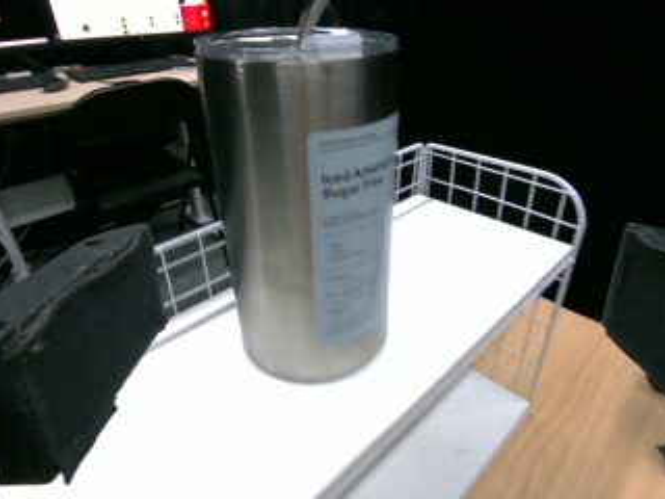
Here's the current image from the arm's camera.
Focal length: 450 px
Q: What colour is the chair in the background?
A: The chair in the background is black.
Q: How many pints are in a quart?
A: There are 2 pints in a quart.
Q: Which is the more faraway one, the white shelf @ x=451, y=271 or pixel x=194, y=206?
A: pixel x=194, y=206
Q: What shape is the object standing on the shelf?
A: A tall cylinder
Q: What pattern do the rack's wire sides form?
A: Grid
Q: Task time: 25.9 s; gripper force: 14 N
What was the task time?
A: The task time was 25.9 s.
